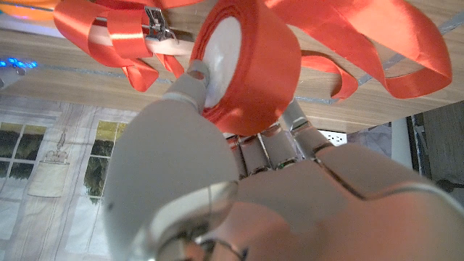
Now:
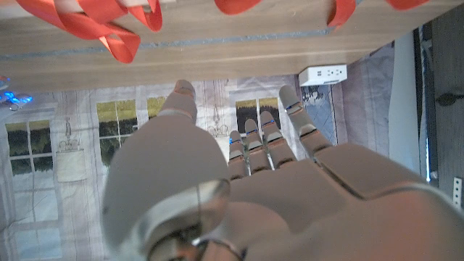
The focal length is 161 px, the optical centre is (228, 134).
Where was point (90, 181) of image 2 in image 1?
[63, 200]
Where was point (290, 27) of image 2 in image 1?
[297, 92]
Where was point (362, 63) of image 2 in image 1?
[362, 135]
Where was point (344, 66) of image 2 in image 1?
[344, 134]
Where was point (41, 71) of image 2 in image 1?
[57, 82]
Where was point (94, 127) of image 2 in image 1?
[88, 144]
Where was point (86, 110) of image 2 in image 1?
[87, 125]
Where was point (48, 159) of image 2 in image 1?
[29, 166]
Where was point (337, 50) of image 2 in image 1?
[338, 119]
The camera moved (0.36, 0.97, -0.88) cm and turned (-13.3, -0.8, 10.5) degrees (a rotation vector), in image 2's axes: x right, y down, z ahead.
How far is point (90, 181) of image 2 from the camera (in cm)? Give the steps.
Same point in image 1: (63, 200)
Lens distortion: small, but non-square pixels can throw off triangulation
Depth: about 62.1 cm
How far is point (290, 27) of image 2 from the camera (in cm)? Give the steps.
Same point in image 1: (297, 92)
Lens distortion: small, but non-square pixels can throw off triangulation
Depth: about 33.5 cm
